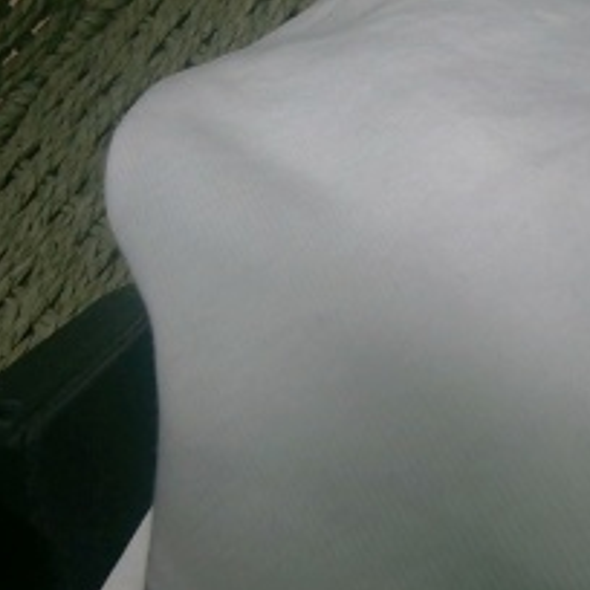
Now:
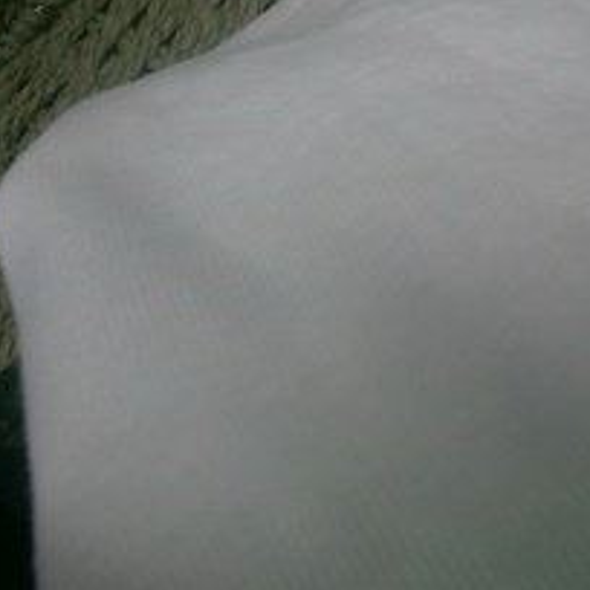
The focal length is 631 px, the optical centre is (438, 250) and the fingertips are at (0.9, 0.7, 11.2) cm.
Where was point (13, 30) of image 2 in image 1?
[75, 29]
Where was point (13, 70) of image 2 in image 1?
[75, 62]
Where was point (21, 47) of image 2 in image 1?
[82, 43]
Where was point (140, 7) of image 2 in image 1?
[183, 11]
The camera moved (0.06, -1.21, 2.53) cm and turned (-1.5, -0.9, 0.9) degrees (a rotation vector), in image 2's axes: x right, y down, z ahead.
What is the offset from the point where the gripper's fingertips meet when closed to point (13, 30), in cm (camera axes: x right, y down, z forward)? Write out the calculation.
In image 1: (75, 29)
Lens distortion: small
Without the rotation = (75, 29) rotated by (1.5, 0.9, -0.9) degrees = (81, 18)
Disparity in x = 81 - 13 = 68 px
Pixels from centre = 81 - 438 = -357 px
Depth = (focal length * move right - pixels from centre * move ahead) / disparity = (631 * 0.06 - (-357) * 2.53) / 68 = (37.86 - (-903.21)) / 68 = 941.07 / 68 = 13.8 cm
Right of the camera = (x - centre x) * depth / focal length = (13 - 438) * 13.8 / 631 = -9.3 cm
Down from the camera = (y - centre y) * depth / focal length = (30 - 250) * 13.8 / 631 = -4.8 cm
From the fingertips = (right, down, depth) - fingertips = (-9.3, -4.8, 13.8) - (0.9, 0.7, 11.2) = (-10.2, -5.5, 2.6) cm
Between the fingers? no
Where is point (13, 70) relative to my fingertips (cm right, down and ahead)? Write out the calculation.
In image 1: (75, 62)
Lens distortion: small
Without the rotation = (75, 62) rotated by (1.5, 0.9, -0.9) degrees = (82, 51)
Disparity in x = 82 - 13 = 69 px
Pixels from centre = 82 - 438 = -356 px
Depth = (focal length * move right - pixels from centre * move ahead) / disparity = (631 * 0.06 - (-356) * 2.53) / 69 = (37.86 - (-900.68)) / 69 = 938.54 / 69 = 13.6 cm
Right of the camera = (x - centre x) * depth / focal length = (13 - 438) * 13.6 / 631 = -9.2 cm
Down from the camera = (y - centre y) * depth / focal length = (70 - 250) * 13.6 / 631 = -3.9 cm
From the fingertips = (right, down, depth) - fingertips = (-9.2, -3.9, 13.6) - (0.9, 0.7, 11.2) = (-10.1, -4.6, 2.4) cm
Between the fingers? no
